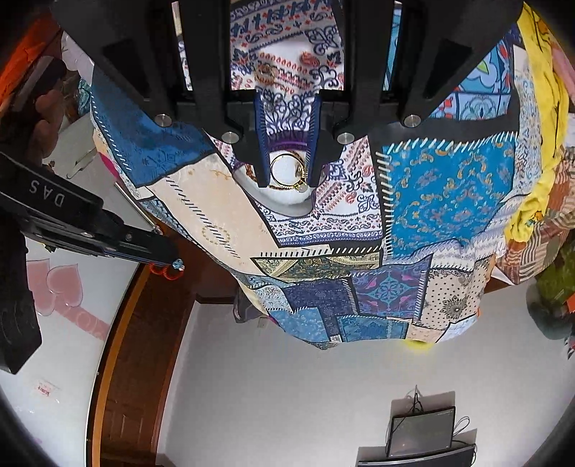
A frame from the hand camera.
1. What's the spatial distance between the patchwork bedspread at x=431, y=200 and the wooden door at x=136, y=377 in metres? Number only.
2.159
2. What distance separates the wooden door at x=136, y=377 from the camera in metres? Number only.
1.242
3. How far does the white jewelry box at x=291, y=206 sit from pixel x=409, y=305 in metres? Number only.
0.504
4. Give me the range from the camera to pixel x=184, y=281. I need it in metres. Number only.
2.001
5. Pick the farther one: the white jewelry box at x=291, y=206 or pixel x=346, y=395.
pixel x=346, y=395
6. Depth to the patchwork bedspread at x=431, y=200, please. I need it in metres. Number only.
0.252
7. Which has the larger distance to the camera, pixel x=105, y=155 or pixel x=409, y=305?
pixel x=409, y=305
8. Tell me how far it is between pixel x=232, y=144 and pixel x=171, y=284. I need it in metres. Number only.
2.146
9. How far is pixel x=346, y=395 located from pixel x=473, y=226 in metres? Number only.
1.327
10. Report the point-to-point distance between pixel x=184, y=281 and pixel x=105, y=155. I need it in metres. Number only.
1.934
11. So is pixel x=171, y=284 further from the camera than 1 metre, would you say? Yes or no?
yes
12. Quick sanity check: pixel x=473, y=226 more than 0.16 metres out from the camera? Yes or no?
yes
